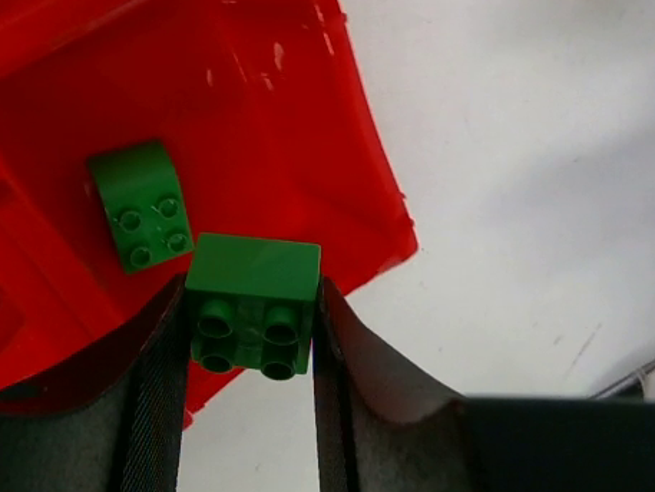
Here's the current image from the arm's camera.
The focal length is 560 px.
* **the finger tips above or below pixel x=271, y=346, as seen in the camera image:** above
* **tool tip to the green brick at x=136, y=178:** 9 centimeters
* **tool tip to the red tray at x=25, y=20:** 8 centimeters
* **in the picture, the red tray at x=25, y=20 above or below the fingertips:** above
